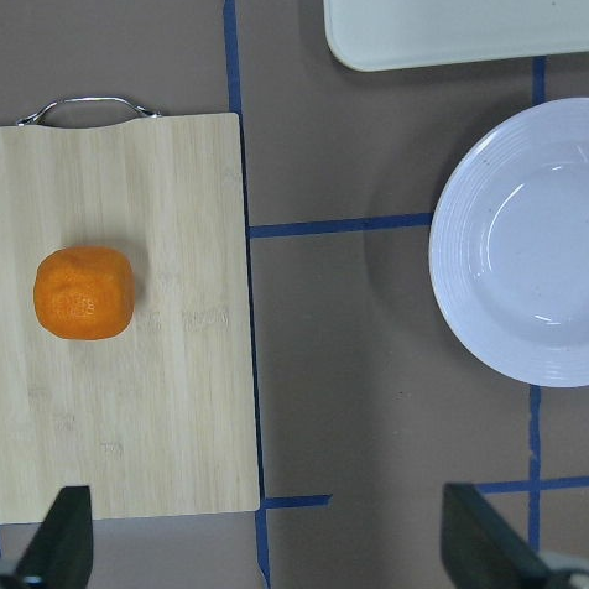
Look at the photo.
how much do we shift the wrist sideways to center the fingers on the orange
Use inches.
Left 4.3 inches.
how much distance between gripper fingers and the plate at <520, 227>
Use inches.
About 15.6 inches.
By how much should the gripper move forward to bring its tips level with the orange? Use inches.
About 10.0 inches.
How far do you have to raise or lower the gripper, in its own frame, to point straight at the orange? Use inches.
Up 1.3 inches.
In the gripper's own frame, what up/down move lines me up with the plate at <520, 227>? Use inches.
Up 3.1 inches.
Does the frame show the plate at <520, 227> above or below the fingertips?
Above.
